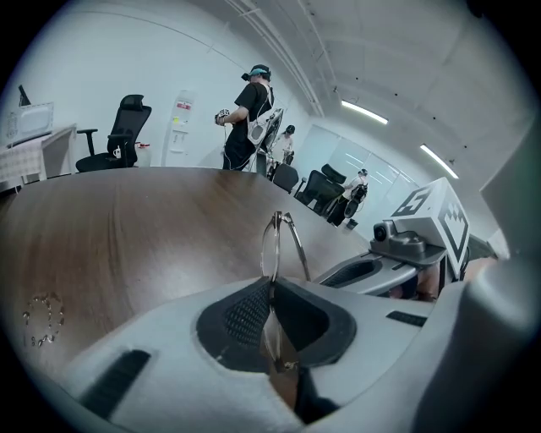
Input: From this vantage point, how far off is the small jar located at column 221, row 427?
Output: Not in view.
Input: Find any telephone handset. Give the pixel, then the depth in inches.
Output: No telephone handset in this image.
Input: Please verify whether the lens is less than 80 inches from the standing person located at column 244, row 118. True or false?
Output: True.
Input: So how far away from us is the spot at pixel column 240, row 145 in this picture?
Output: 39.4 inches.
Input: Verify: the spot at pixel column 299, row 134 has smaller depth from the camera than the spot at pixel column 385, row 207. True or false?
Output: False.
